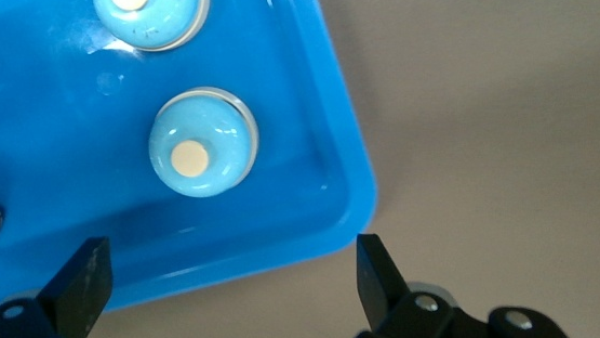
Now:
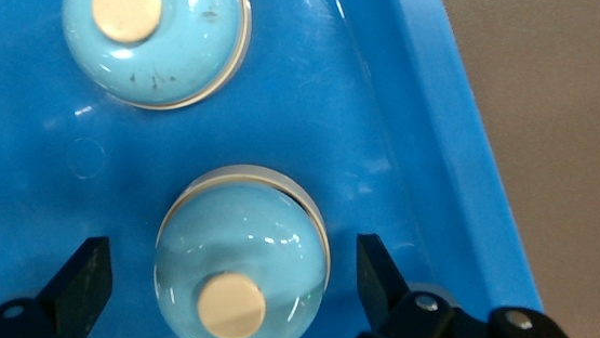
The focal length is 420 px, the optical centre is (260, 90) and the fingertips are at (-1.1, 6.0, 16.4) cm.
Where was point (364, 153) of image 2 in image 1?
[281, 83]
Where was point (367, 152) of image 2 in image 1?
[282, 82]
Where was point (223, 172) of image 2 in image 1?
[192, 90]
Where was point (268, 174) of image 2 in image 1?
[220, 92]
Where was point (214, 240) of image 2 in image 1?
[182, 126]
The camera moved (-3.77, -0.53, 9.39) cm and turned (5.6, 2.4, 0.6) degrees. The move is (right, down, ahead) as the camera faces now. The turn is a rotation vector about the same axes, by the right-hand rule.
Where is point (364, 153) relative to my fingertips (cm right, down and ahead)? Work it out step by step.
Same point in image 1: (281, 83)
Lens distortion: small
Corrected for the turn = (281, 83) rotated by (-5.6, -2.4, -0.6) degrees = (264, 124)
Parallax in x = 264 - 364 = -100 px
Pixels from centre = 264 - 260 = 4 px
Depth = (focal length · move right - pixels from centre · move ahead) / parallax = (420 · (-3.77) - 4 · 9.39) / (-100) = (-1583.4 - 37.56) / (-100) = -1620.96 / (-100) = 16.2 cm
Right of the camera = (x - centre x) · depth / focal length = (364 - 260) · 16.2 / 420 = 4.0 cm
Down from the camera = (y - centre y) · depth / focal length = (153 - 90) · 16.2 / 420 = 2.4 cm
From the fingertips = (right, down, depth) - fingertips = (4.0, 2.4, 16.2) - (-1.1, 6.0, 16.4) = (5.1, -3.6, -0.2) cm
Between the fingers? no
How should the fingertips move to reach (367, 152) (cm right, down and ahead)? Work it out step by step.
Same point in image 1: (282, 82)
Lens distortion: small
Corrected for the turn = (282, 82) rotated by (-5.6, -2.4, -0.6) degrees = (265, 123)
Parallax in x = 265 - 367 = -102 px
Pixels from centre = 265 - 260 = 5 px
Depth = (focal length · move right - pixels from centre · move ahead) / parallax = (420 · (-3.77) - 5 · 9.39) / (-102) = (-1583.4 - 46.95) / (-102) = -1630.35 / (-102) = 16.0 cm
Right of the camera = (x - centre x) · depth / focal length = (367 - 260) · 16.0 / 420 = 4.1 cm
Down from the camera = (y - centre y) · depth / focal length = (152 - 90) · 16.0 / 420 = 2.4 cm
From the fingertips = (right, down, depth) - fingertips = (4.1, 2.4, 16.0) - (-1.1, 6.0, 16.4) = (5.2, -3.6, -0.4) cm
Between the fingers? no
